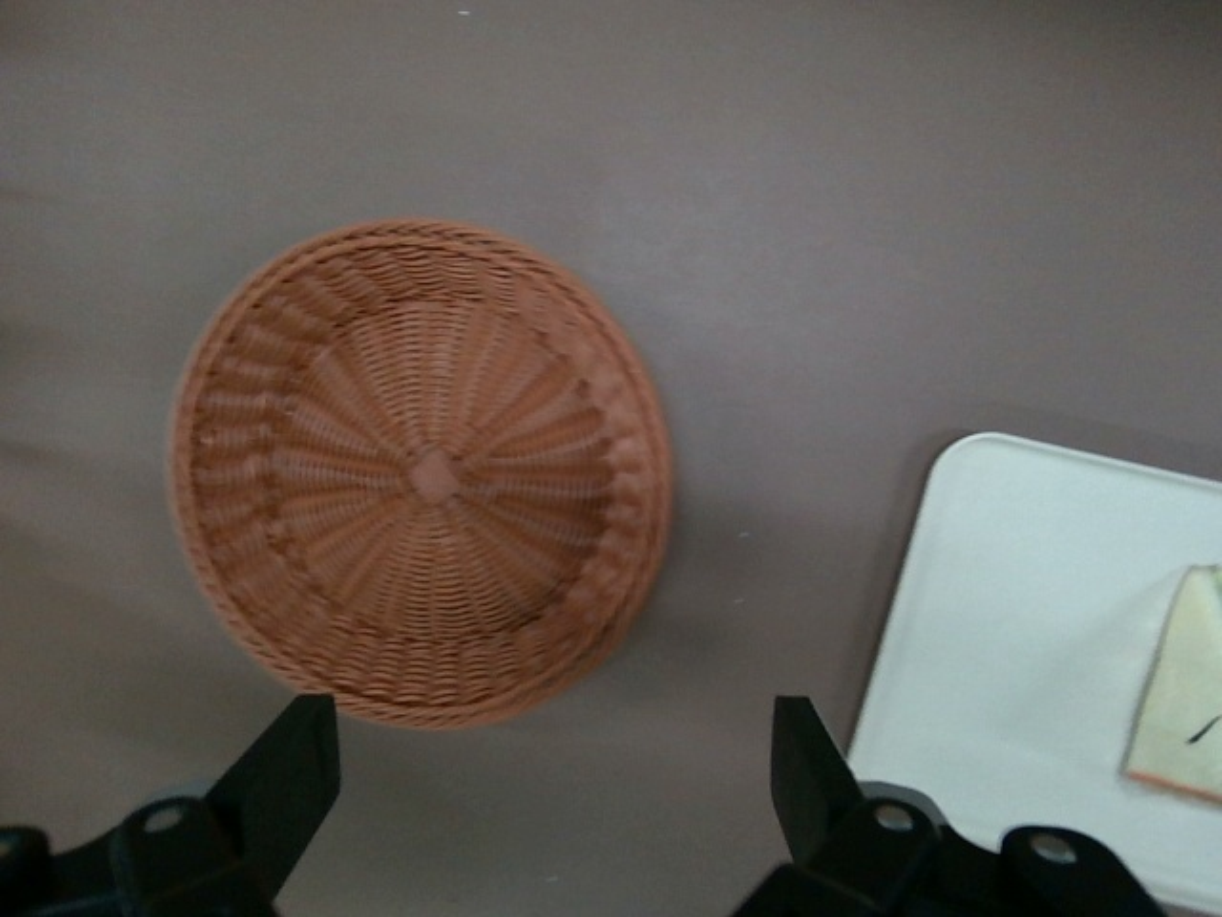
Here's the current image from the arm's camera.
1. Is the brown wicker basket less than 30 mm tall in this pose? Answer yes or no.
No
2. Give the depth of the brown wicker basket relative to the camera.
The range from the camera to the brown wicker basket is 461 mm.
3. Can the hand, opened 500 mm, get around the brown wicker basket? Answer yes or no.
Yes
